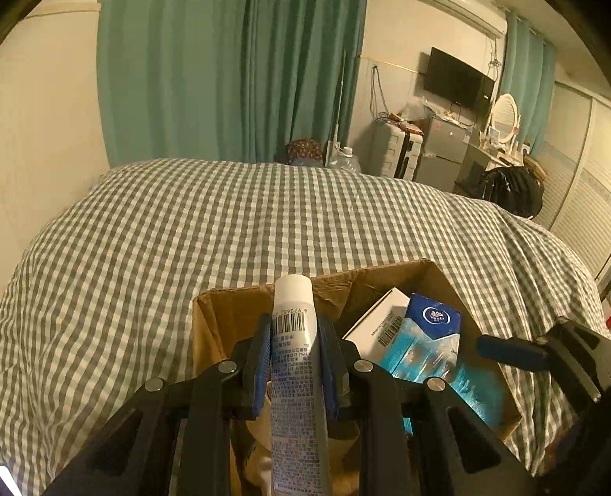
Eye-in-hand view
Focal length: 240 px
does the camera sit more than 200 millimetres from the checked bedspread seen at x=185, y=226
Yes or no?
yes
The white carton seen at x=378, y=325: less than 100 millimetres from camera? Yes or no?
no
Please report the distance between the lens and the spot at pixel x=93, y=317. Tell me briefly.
192 millimetres from the camera.
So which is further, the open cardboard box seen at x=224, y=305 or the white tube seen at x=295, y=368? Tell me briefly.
the open cardboard box
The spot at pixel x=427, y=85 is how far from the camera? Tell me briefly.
1482 millimetres or so.
